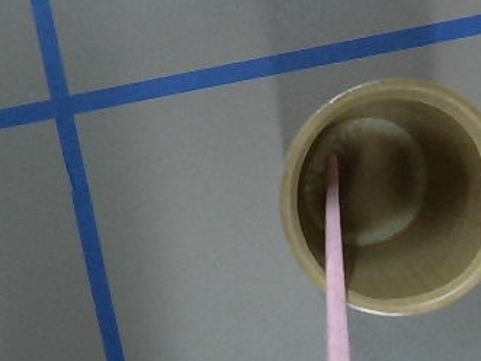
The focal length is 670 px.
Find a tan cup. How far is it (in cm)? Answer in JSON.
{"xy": [426, 171], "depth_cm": 34.4}
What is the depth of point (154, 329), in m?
0.365
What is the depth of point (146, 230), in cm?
36.0
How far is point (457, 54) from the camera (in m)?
0.349
